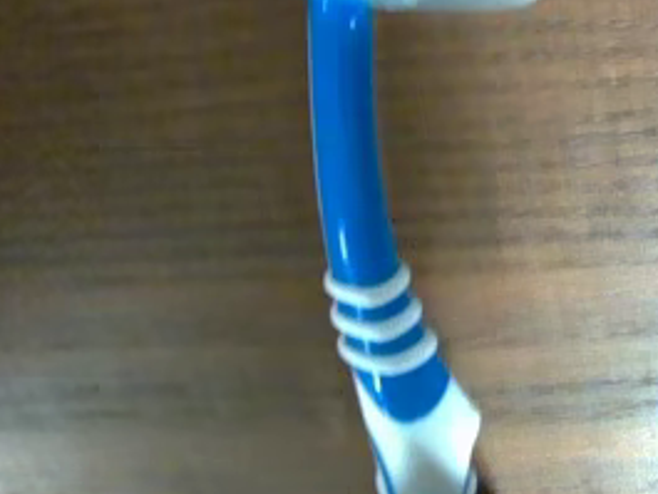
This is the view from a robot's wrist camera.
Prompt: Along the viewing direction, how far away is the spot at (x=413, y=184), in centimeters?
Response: 8.3 cm

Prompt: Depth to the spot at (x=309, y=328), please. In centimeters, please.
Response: 9.0 cm

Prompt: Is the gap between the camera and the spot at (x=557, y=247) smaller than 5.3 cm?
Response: no

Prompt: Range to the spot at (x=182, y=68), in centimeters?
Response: 8.2 cm

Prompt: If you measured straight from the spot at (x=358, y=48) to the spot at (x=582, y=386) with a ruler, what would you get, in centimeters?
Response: 4.4 cm

